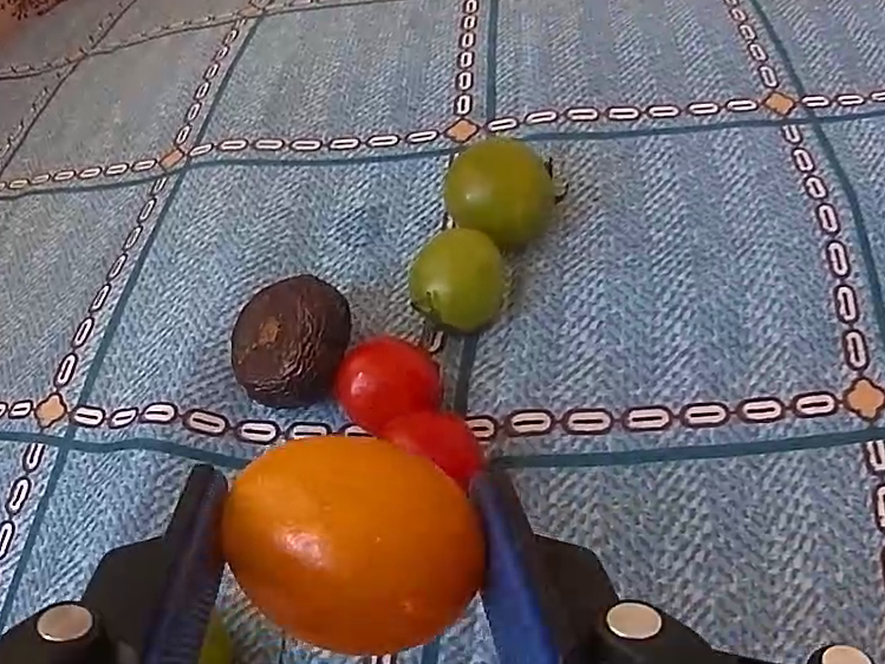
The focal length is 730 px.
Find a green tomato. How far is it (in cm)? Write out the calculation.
Location: (459, 279)
Edges: (457, 228), (457, 330)
Size in pixels = 330 - 228 = 102 px
Actual size ≈ 2.9 cm
Distance from the camera = focal length × actual size / size in pixels = 730 × 2.9 / 102 = 20.8 cm
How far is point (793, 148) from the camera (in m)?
0.221
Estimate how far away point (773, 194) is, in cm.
21.1
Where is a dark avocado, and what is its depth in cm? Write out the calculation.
Location: (294, 326)
Edges: (265, 403), (313, 275)
Size in pixels = √((313 - 265)² + (403 - 275)²) = 137 px
Actual size ≈ 3.9 cm
Distance from the camera = focal length × actual size / size in pixels = 730 × 3.9 / 137 = 20.8 cm
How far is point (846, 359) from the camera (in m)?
0.167
